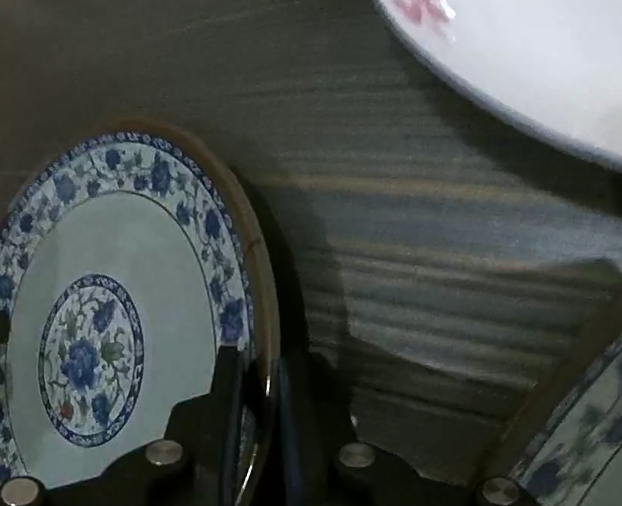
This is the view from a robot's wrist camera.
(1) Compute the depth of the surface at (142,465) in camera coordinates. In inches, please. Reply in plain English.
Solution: About 2.9 inches from the camera.
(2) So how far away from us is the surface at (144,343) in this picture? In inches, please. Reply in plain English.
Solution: Approximately 6.4 inches.
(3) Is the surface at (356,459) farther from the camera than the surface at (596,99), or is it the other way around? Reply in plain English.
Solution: Looks like the surface at (596,99).
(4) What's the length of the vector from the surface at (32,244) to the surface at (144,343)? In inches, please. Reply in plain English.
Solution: They're about 3.6 inches apart.
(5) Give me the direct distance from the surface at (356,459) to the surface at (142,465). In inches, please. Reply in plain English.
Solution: Just about 1.5 inches.
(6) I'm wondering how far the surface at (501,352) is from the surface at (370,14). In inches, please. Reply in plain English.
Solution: Somewhere around 4.8 inches.
